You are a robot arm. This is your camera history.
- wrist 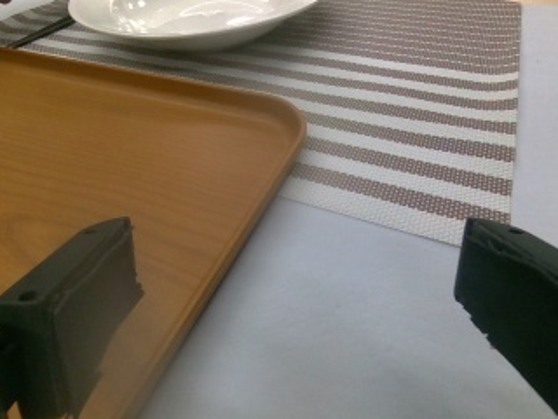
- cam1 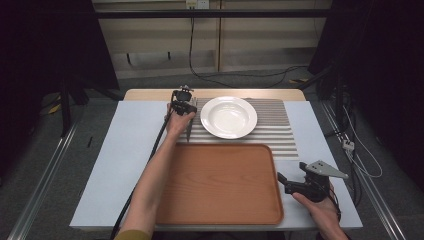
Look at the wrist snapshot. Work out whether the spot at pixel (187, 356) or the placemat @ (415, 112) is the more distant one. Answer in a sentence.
My answer is the placemat @ (415, 112).
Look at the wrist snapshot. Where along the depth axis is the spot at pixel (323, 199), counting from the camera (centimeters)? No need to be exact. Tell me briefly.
Approximately 18cm.
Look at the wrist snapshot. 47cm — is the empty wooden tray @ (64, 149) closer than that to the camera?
yes
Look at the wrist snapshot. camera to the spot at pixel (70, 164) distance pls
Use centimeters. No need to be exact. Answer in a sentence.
The depth is 19cm.
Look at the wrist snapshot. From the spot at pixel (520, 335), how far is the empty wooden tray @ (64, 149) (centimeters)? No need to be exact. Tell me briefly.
Estimated: 22cm.
